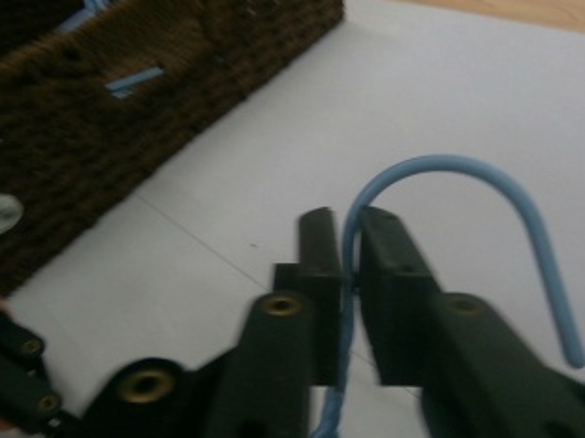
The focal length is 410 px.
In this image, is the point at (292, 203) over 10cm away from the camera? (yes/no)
yes
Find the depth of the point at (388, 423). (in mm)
176mm
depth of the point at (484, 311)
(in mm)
67mm
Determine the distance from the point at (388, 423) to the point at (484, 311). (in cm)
13.3cm
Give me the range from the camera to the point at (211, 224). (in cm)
26.8cm
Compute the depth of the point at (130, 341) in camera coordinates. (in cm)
23.0cm
